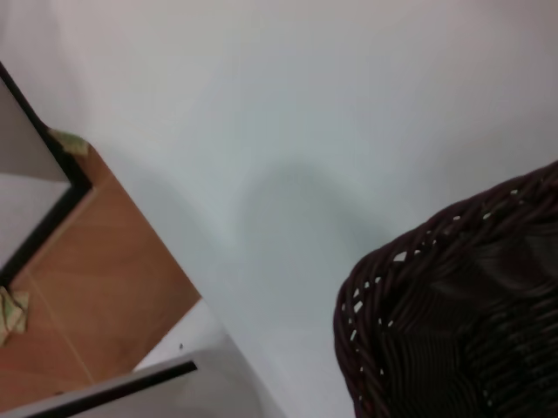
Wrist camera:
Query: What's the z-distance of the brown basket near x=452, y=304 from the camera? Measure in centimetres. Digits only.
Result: 26.8
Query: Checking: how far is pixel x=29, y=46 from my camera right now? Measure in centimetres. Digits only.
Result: 44.1
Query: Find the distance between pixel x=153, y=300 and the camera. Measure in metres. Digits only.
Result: 1.313
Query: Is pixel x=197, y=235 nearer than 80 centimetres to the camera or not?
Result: yep
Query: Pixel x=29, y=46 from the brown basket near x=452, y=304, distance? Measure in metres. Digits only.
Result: 0.389
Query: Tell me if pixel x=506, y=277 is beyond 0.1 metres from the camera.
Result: yep
